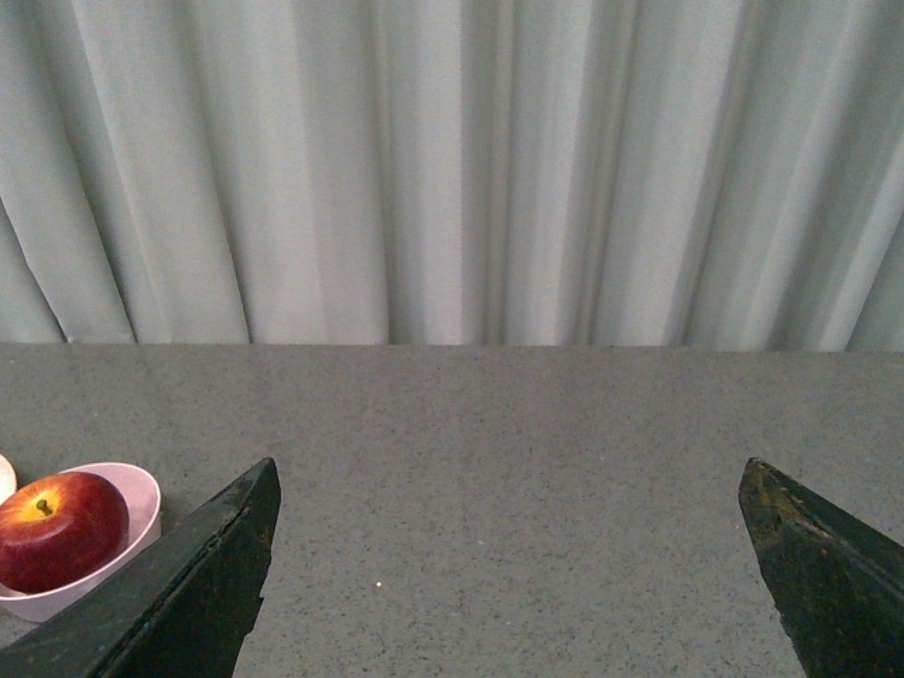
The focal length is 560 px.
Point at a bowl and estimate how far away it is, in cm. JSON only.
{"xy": [133, 480], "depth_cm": 44.5}
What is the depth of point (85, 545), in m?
0.363
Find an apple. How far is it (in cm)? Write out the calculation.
Position in the image: (64, 523)
Edges: (64, 472), (64, 585)
Size in the image = 585 - 472 = 113 px
Real size ~ 7.4 cm
Distance = focal length * real size / size in the image = 560 * 7.4 / 113 = 36.7 cm
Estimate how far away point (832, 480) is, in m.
0.505
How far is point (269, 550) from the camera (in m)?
0.095
